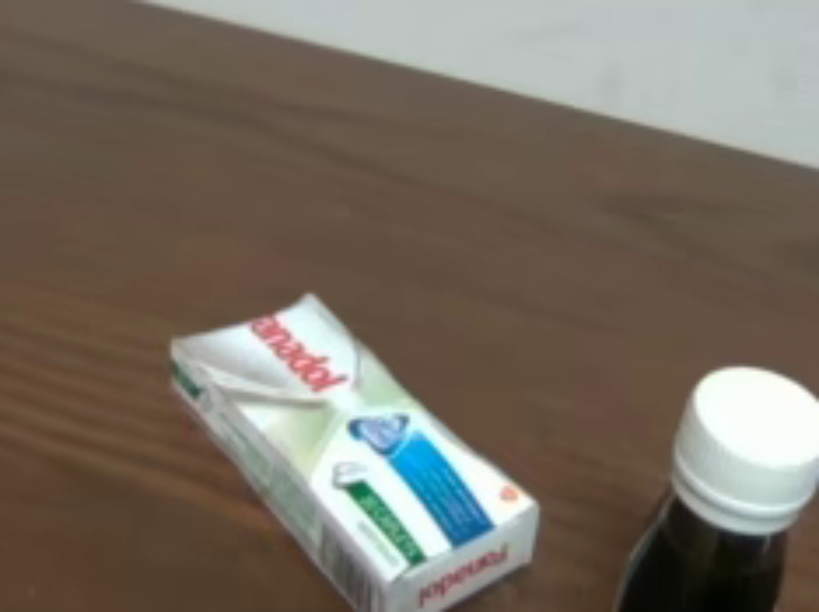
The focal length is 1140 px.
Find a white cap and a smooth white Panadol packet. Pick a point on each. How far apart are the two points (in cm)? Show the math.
White cap: pixel (757, 424), depth ≈ 22.2 cm
Smooth white Panadol packet: pixel (407, 515), depth ≈ 29.5 cm
Offset across the image ≈ 8.6 cm
Depth offset = 29.5 - 22.2 = 7.3 cm
Distance = √(offset across the image² + depth offset²) = √(8.6² + 7.3²) = 11.3 cm
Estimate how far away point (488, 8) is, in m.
0.596
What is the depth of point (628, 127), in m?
0.612
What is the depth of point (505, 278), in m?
0.462
